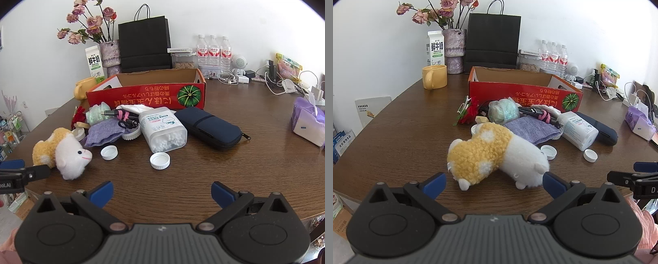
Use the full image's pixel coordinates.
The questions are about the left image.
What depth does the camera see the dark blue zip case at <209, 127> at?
Roughly 25.1cm from the viewpoint.

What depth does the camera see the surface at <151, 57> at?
Roughly 65.0cm from the viewpoint.

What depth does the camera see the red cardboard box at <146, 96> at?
Roughly 36.5cm from the viewpoint.

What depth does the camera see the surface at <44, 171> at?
Roughly 15.8cm from the viewpoint.

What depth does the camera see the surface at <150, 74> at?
Roughly 53.6cm from the viewpoint.

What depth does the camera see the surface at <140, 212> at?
Roughly 17.1cm from the viewpoint.

